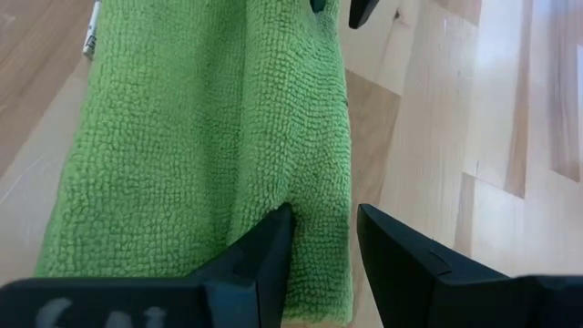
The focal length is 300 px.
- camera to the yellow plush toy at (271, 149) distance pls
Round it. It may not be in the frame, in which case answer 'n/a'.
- n/a
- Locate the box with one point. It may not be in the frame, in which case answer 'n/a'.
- n/a
